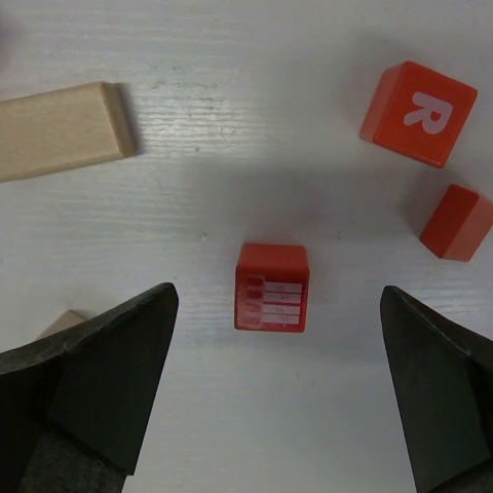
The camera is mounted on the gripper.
> If you scanned the image starting at its right edge, which would you reach last, the red cube at pixel x=272, y=287 or the tan rectangular block at pixel x=47, y=131?
The tan rectangular block
> Between the claim that the tan rectangular block at pixel x=47, y=131 is further left than the red cube at pixel x=272, y=287 and the claim that the red cube at pixel x=272, y=287 is further left than the tan rectangular block at pixel x=47, y=131, which is mistaken, the second claim or the first claim?
The second claim
> If the small red block at pixel x=458, y=222 were reflected across the gripper in the camera view, which side of the gripper would it end up on, right or left?
Left
